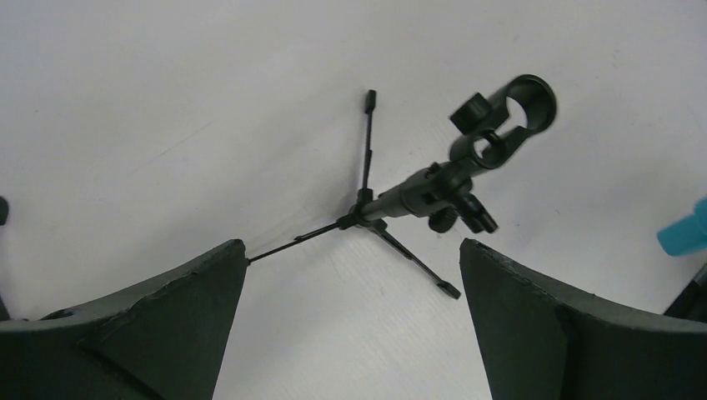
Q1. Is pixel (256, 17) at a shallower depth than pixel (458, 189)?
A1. no

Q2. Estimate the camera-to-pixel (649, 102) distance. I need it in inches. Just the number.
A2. 17.0

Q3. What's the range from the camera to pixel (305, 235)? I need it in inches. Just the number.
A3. 12.8

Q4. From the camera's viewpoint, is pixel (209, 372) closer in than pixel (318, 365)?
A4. yes

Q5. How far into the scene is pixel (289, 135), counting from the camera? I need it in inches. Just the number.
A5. 13.3

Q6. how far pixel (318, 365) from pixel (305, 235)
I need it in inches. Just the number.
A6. 4.5

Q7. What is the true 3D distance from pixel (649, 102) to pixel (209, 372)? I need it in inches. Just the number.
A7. 21.2

